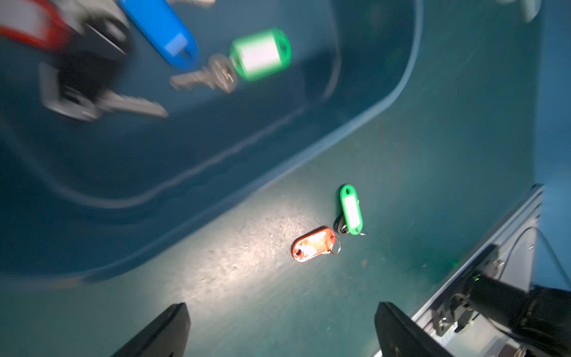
the green-tagged key @ (260, 52) major axis length ... 4.6 centimetres.
the green-tagged key @ (260, 52) camera depth ... 14.1 centimetres.
